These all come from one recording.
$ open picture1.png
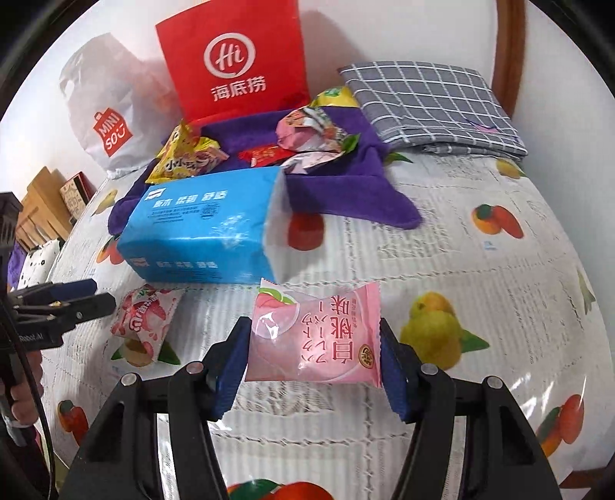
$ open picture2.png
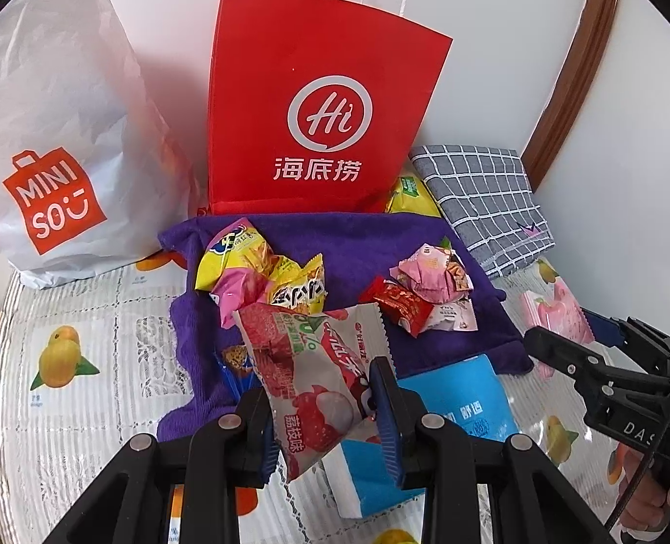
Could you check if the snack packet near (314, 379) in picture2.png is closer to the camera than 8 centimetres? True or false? false
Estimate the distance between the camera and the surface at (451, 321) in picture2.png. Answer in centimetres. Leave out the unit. 29.6
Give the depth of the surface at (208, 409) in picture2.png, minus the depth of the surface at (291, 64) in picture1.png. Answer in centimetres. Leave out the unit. -10.3
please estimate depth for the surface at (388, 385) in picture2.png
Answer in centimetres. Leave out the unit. 9.6
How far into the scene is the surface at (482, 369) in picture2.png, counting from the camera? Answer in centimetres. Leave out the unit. 22.4
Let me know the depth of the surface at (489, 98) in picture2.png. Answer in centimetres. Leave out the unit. 44.7
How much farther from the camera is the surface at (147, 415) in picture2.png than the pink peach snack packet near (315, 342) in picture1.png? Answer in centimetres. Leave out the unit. 8.5
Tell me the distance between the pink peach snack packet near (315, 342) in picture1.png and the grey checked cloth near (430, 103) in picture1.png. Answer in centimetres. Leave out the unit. 42.6
